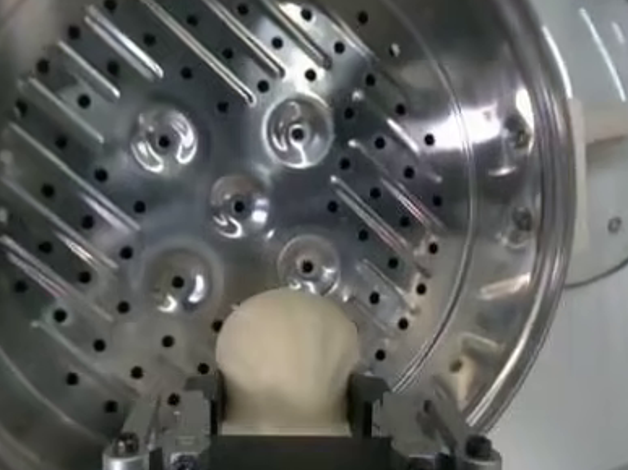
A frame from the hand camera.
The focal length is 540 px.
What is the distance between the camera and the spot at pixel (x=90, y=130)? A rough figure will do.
26 centimeters
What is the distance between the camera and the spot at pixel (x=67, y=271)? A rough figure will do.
26 centimeters
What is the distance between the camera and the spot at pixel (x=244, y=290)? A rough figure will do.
29 centimeters
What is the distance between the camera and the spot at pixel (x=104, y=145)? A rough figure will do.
26 centimeters
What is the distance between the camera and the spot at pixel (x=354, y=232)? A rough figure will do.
31 centimeters
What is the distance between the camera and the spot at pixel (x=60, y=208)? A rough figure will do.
26 centimeters
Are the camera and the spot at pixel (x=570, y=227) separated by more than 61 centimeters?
no
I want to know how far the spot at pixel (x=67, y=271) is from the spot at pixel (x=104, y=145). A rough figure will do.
7 centimeters
